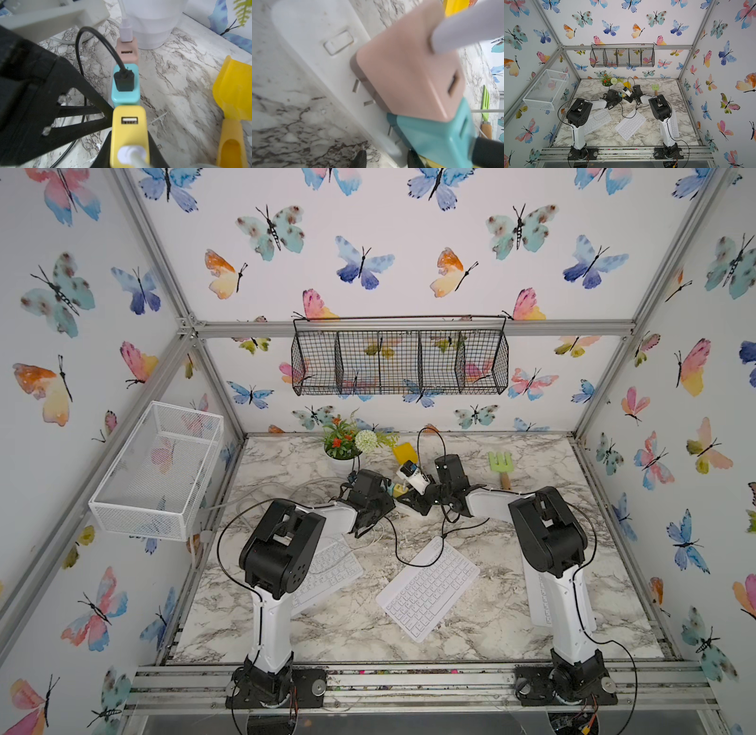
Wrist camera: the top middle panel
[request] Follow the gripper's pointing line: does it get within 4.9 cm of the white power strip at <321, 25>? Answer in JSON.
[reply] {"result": false}
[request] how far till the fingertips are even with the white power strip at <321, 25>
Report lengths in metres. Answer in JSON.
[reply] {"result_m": 0.025}
